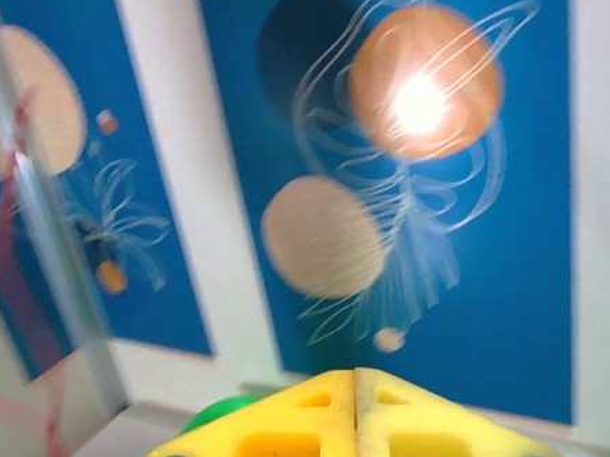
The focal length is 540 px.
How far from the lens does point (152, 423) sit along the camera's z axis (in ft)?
3.25

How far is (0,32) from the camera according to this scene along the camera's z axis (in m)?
0.83

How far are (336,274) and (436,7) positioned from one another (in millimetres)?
350

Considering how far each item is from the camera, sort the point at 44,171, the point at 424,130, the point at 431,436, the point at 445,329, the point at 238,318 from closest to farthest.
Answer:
the point at 431,436, the point at 424,130, the point at 445,329, the point at 238,318, the point at 44,171

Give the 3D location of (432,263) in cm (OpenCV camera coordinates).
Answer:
(15.0, 4.0, 63.0)

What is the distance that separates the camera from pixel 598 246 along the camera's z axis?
0.52 meters

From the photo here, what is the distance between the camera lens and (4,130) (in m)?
0.87

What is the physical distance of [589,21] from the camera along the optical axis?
1.467ft

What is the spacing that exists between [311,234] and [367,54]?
242mm

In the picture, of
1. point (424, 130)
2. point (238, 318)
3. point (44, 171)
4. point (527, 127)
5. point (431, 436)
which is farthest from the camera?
point (44, 171)

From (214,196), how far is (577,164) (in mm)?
465

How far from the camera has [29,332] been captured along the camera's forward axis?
0.94 metres

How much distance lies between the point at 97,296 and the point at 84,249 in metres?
0.09

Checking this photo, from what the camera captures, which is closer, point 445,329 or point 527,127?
point 527,127

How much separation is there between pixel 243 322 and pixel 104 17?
46.9cm

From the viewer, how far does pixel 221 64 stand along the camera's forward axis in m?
0.66

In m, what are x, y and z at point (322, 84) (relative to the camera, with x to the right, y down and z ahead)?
(0.020, -0.162, 0.605)

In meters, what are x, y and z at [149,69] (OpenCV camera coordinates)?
(-0.204, -0.210, 0.722)

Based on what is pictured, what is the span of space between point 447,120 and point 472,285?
0.635 ft

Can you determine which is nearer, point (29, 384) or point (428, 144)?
point (428, 144)

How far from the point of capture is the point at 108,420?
3.533 ft

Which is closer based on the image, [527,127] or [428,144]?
[527,127]

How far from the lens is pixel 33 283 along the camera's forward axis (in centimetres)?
94.2
